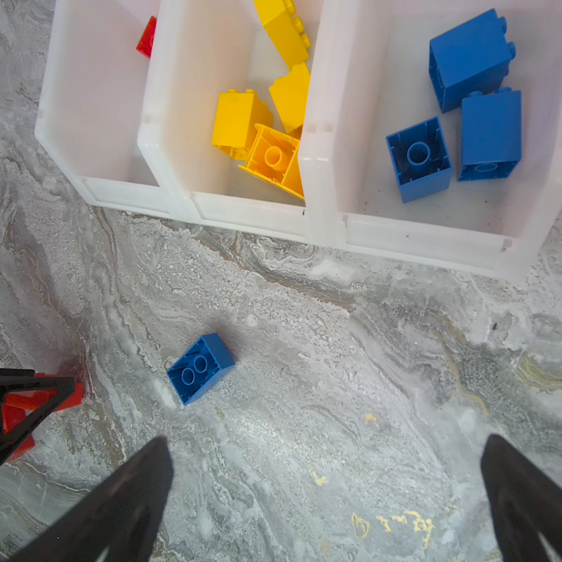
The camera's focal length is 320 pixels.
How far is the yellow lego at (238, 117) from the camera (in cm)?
23.1
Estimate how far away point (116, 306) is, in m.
0.320
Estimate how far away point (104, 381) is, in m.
0.321
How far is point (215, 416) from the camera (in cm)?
27.7
